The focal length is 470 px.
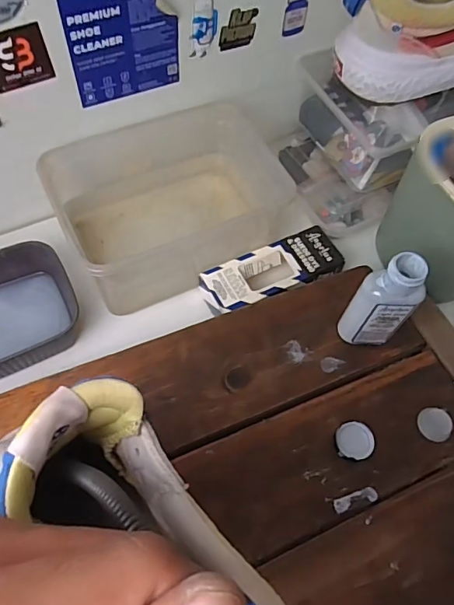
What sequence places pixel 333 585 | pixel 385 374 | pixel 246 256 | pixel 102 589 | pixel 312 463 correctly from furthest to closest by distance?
pixel 246 256 > pixel 385 374 > pixel 312 463 > pixel 333 585 > pixel 102 589

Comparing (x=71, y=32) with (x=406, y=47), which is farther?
(x=406, y=47)

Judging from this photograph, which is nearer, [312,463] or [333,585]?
[333,585]

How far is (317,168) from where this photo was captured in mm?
560

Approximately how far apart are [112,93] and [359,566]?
450 mm

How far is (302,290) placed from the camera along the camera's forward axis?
17.76 inches

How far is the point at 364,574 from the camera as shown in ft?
1.095

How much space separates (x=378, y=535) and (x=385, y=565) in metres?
0.020

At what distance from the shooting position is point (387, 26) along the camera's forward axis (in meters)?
0.422

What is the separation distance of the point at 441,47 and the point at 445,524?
0.414m

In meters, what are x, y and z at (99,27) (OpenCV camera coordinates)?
(-0.106, -0.228, 0.391)

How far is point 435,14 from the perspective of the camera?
411 millimetres

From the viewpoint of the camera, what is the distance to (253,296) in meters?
0.452

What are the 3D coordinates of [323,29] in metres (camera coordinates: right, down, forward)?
(0.103, -0.289, 0.501)

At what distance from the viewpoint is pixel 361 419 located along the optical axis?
389 millimetres

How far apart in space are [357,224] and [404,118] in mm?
120

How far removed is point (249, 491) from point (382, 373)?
15.5 cm

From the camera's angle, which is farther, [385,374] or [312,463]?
[385,374]

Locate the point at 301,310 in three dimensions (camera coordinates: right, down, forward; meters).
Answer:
(0.069, 0.008, 0.438)

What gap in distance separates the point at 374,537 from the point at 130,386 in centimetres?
25.2

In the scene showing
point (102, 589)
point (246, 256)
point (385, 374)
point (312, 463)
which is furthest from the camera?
point (246, 256)

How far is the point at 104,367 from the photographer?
1.312ft

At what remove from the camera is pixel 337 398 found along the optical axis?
396mm
